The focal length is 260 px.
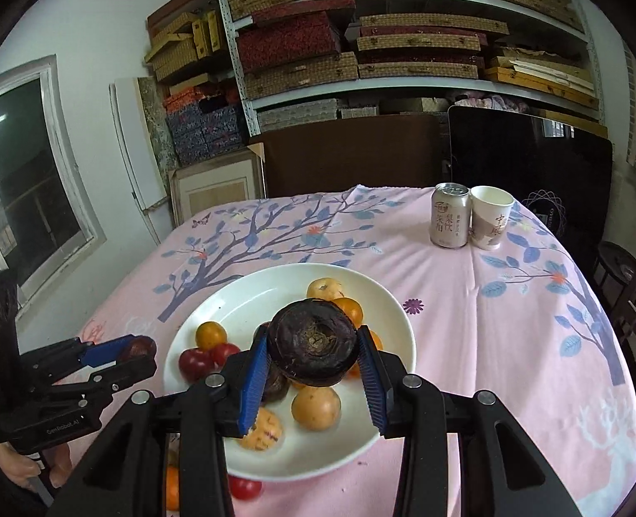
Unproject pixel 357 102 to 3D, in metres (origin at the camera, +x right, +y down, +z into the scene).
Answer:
(0.191, -0.758, 1.069)

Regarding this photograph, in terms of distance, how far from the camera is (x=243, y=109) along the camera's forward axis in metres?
1.100

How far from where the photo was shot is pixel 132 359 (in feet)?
0.456

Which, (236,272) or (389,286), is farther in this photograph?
(236,272)

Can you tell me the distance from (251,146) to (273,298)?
1.054 meters

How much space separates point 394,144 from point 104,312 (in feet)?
3.807

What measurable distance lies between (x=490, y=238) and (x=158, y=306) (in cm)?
54.5

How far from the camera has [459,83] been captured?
800 mm

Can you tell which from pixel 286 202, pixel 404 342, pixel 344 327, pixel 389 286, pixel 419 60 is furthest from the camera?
pixel 419 60

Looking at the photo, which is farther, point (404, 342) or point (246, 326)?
point (246, 326)

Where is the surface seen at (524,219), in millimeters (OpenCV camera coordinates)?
(399, -79, 374)

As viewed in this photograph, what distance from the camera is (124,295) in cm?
40.9

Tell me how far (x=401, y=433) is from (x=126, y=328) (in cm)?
43.8

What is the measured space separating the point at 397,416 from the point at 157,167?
1.699 metres

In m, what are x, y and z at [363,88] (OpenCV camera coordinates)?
(0.201, -0.746, 0.937)

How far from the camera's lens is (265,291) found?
0.331m

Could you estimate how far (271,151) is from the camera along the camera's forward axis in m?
1.173

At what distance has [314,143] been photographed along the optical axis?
110.8cm

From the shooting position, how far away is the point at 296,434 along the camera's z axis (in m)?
0.181

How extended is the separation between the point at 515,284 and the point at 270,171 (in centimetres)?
116.6

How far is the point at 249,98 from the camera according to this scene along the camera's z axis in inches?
41.74

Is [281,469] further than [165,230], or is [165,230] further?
[165,230]

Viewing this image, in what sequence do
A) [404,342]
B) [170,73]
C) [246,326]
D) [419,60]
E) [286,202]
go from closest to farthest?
[404,342], [246,326], [286,202], [419,60], [170,73]
